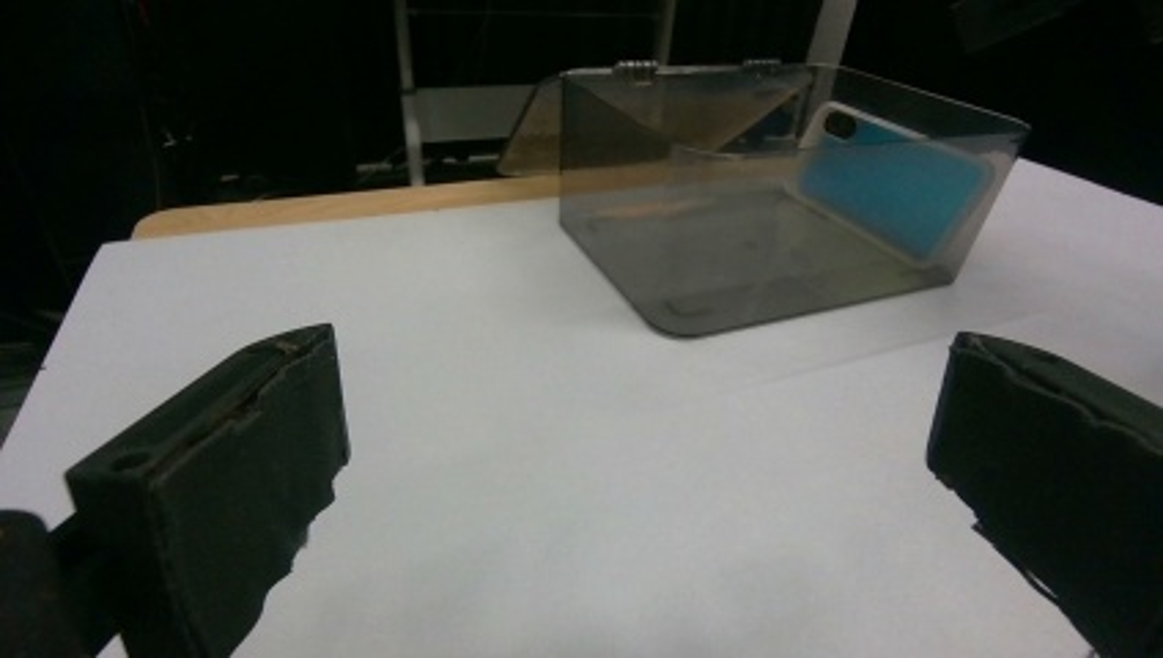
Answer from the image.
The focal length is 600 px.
**Would you need to add to the case at pixel [780, 187]'s x-coordinate to reach the centre's x?**
no

**Which way should the phone slide to get farther from the centre of the photo, left or right?**
right

